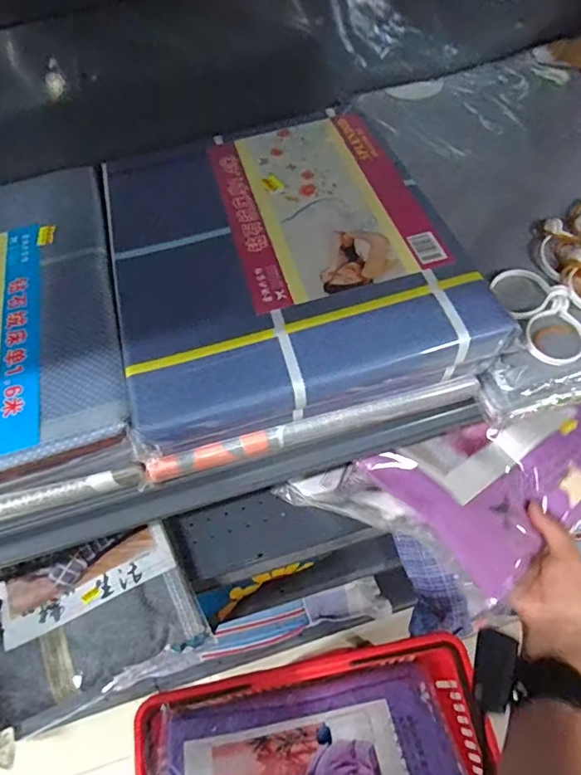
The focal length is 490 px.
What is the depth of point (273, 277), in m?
0.353
